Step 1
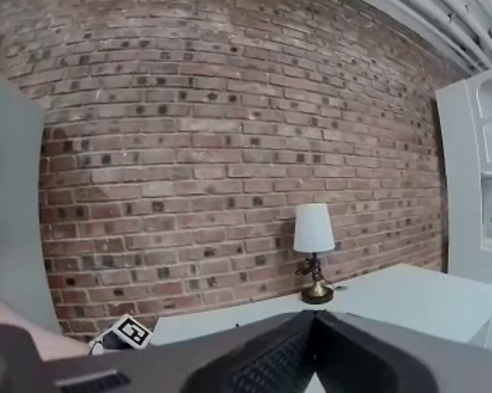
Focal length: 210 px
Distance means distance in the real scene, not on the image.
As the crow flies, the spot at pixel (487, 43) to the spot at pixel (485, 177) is 48.9 inches.
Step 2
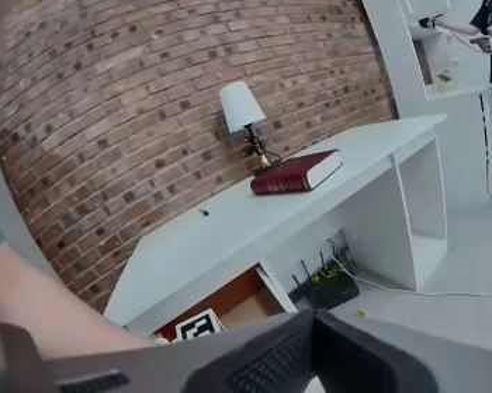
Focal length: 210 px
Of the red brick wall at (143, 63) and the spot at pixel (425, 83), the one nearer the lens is the red brick wall at (143, 63).
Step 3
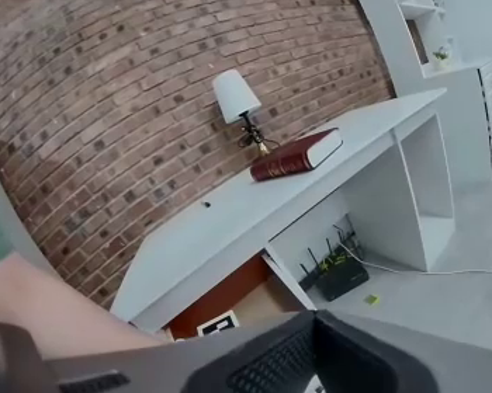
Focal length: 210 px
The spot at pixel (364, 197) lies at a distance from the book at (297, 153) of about 22.4 inches.
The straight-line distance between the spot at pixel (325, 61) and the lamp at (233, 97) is 26.4 inches.
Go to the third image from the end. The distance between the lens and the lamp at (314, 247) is 27.3 inches.
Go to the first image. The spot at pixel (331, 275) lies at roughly 34.5 inches from the camera.
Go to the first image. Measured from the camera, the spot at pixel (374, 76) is 39.1 inches away.
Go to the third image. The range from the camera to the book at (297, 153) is 17.4 inches.
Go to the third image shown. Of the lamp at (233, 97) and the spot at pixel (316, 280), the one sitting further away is the spot at pixel (316, 280).
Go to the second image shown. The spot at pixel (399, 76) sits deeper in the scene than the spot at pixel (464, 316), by 22.8 inches.
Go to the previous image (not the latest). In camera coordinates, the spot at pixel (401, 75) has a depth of 40.2 inches.
